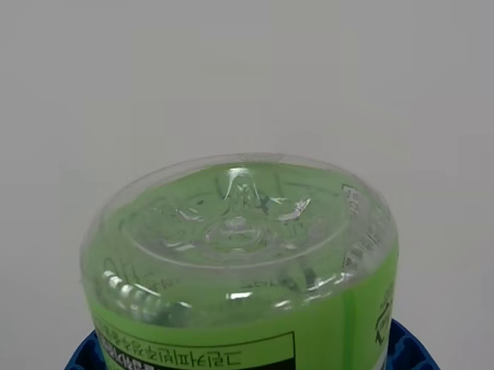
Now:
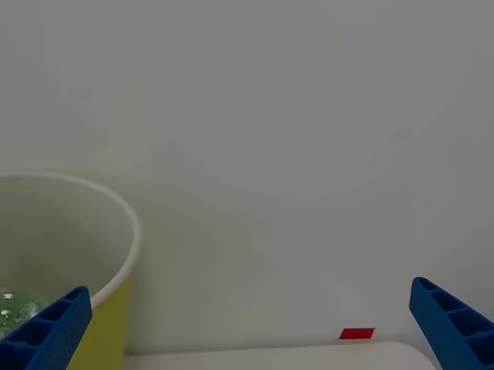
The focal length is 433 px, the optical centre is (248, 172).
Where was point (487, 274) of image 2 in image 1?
out of view
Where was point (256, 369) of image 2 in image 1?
out of view
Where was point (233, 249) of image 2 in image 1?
out of view
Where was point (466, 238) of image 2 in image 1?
out of view
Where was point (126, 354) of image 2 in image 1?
out of view
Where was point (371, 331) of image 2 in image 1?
out of view
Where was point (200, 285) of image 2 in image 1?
out of view
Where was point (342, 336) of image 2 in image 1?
out of view
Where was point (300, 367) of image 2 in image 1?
out of view
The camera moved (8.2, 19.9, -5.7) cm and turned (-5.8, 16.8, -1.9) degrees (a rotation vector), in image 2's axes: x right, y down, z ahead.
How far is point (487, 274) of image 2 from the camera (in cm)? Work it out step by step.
Match in image 1: out of view, so can't triangulate
Depth: about 53.9 cm
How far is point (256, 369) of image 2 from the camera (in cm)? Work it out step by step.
Match in image 1: out of view, so can't triangulate
Depth: about 49.5 cm
